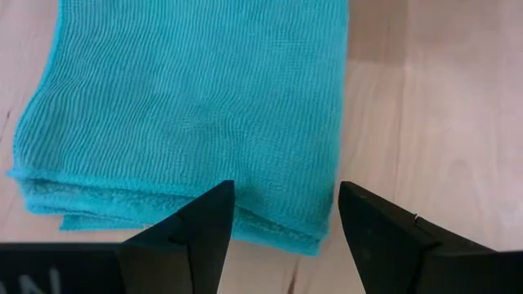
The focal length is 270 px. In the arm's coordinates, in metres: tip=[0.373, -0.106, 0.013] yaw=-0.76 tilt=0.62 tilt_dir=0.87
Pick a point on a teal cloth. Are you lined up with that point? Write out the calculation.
Teal cloth: at (185, 101)
Where the gripper would land if lowered straight down: (287, 196)
Gap right in the picture ≈ -0.048 m
Gap up in the picture ≈ 0.046 m
Picture right, in the arm's axes = (cos(yaw), sin(yaw)) = (cos(-0.76), sin(-0.76)) = (0.725, -0.689)
Picture up, in the arm's axes = (-sin(yaw), cos(yaw)) = (0.689, 0.725)
Move = gap right × picture right + gap up × picture up = -0.048 × (0.725, -0.689) + 0.046 × (0.689, 0.725) = (-0.003, 0.066) m
New position = tip + move = (0.373, -0.106) + (-0.003, 0.066) = (0.370, -0.040) m
Length of the move = √((-0.003)² + 0.066²) = 0.066 m
Lined up (within 0.02 m)? 0.066 ≥ 0.02, so no
